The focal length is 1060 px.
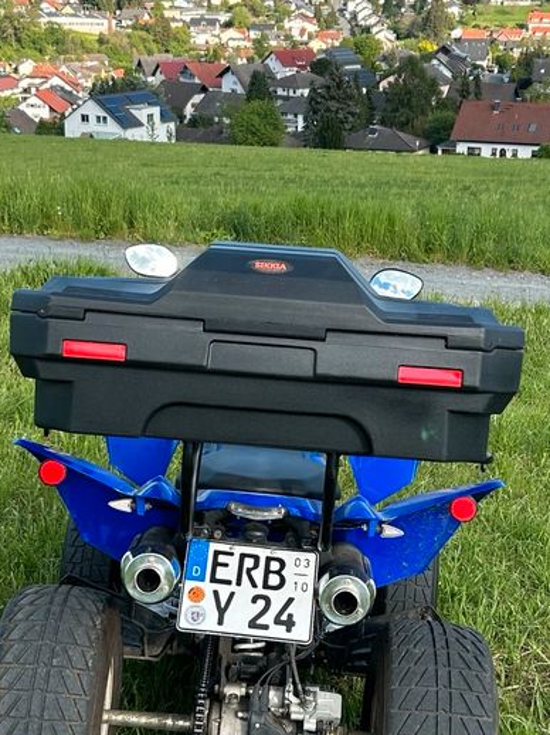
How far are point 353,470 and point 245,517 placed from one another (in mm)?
772

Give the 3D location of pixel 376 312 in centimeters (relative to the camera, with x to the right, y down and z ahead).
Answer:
(19, -10, 198)

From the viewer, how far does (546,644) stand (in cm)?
339

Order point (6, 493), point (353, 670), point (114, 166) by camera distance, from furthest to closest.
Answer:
point (114, 166), point (6, 493), point (353, 670)

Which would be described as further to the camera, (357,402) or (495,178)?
(495,178)

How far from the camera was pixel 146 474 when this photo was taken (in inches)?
119

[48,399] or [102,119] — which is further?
[102,119]

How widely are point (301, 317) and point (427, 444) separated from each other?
348 millimetres

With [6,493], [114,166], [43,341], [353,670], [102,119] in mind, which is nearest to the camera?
[43,341]

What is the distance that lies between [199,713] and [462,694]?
56 centimetres

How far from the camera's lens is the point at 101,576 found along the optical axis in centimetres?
318

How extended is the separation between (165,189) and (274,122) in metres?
48.4

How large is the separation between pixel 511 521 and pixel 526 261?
8327 mm

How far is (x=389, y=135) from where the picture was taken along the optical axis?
67473mm

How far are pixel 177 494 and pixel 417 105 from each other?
76.9 metres

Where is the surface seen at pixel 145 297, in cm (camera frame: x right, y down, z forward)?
(-25, -13, 203)

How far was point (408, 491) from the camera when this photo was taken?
4.75 m

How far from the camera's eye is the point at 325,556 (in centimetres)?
234

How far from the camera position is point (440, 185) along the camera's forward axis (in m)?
24.5

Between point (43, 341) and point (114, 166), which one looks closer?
point (43, 341)

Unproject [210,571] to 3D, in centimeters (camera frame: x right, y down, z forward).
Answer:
(-13, 42, 221)

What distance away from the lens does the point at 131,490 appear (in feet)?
8.19

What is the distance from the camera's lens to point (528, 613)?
354cm
